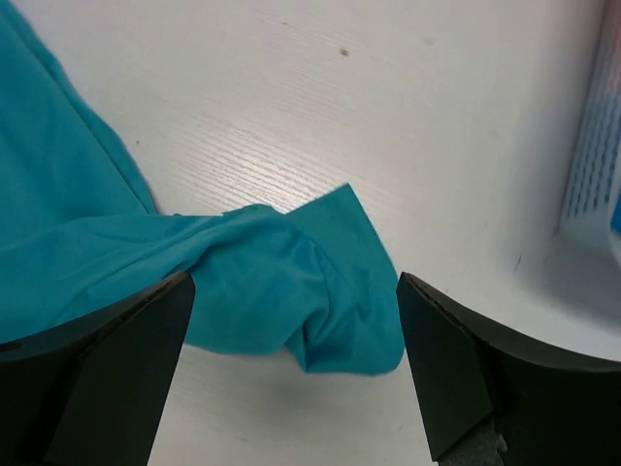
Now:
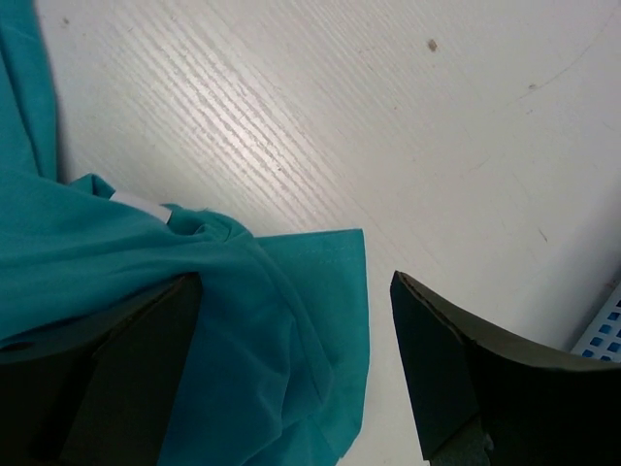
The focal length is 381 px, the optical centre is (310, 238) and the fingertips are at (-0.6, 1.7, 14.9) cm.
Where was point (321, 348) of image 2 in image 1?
[347, 263]
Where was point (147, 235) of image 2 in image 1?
[207, 222]
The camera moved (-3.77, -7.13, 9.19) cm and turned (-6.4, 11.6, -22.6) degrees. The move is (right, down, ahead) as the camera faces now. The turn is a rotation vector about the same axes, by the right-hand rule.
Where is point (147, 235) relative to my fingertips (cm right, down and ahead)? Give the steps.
Match in image 1: (207, 222)
Lens distortion: small
Without the rotation = (207, 222) rotated by (6.4, -11.6, 22.6) degrees = (142, 119)
Parallax in y = 119 − 235 = -116 px
Pixels from centre = 119 − 238 = -119 px
Depth = (focal length × move down − pixels from centre × move ahead) / parallax = (381 × (-7.13) − (-119) × 9.19) / (-116) = (-2716.53 − (-1093.61)) / (-116) = -1622.92 / (-116) = 14.0 cm
Right of the camera = (x − centre x) × depth / focal length = (147 − 310) × 14.0 / 381 = -6.0 cm
Down from the camera = (y − centre y) × depth / focal length = (235 − 238) × 14.0 / 381 = -0.1 cm
From the fingertips = (right, down, depth) − fingertips = (-6.0, -0.1, 14.0) − (-0.6, 1.7, 14.9) = (-5.4, -1.8, -0.9) cm
Between the fingers? no
